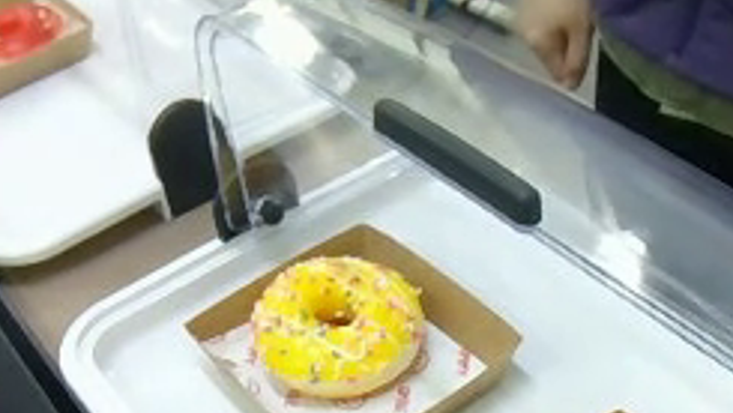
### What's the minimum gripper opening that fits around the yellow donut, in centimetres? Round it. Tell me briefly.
About 9 centimeters.

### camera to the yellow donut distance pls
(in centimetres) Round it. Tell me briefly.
That's 60 centimeters.

